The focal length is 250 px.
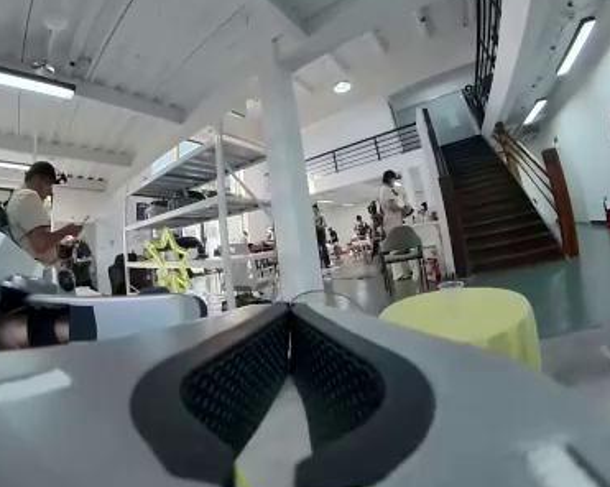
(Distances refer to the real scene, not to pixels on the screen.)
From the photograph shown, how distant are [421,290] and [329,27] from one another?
287.3 cm

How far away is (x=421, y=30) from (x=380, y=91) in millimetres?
2230

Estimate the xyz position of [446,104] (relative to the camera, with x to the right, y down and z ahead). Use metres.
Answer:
(4.772, -4.334, 6.729)

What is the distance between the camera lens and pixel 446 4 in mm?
3999

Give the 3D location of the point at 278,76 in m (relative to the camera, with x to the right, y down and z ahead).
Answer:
(-0.215, -1.374, 1.751)

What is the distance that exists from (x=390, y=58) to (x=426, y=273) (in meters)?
6.915

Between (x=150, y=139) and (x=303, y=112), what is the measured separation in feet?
20.783

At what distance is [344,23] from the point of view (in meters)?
1.405

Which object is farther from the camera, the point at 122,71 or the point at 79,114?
the point at 79,114

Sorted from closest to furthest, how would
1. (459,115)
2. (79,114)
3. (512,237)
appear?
1. (79,114)
2. (512,237)
3. (459,115)

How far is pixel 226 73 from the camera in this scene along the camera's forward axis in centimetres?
205.1

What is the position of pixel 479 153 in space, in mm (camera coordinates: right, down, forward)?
(4031, -1850, 4800)

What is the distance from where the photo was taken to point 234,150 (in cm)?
185.3

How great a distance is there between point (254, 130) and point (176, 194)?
6.880 metres

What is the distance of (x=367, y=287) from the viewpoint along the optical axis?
3.516m

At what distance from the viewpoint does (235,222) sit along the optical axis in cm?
863.5

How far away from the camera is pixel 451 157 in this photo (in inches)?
211.56

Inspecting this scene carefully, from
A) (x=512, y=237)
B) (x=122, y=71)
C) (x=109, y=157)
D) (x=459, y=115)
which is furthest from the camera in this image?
(x=459, y=115)

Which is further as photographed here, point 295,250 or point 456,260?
point 456,260

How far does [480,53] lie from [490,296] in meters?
4.978

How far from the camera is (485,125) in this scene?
4.576m

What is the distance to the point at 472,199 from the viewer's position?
3.838m

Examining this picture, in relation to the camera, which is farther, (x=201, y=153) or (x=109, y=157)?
(x=109, y=157)
